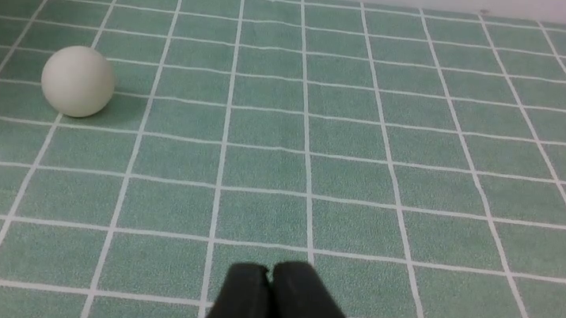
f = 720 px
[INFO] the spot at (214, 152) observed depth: 0.404 metres
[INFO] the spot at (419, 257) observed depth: 0.358 metres
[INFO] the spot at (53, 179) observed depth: 0.366 metres
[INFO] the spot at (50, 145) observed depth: 0.388 metres
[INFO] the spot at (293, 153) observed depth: 0.414 metres
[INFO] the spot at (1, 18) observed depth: 0.496 metres
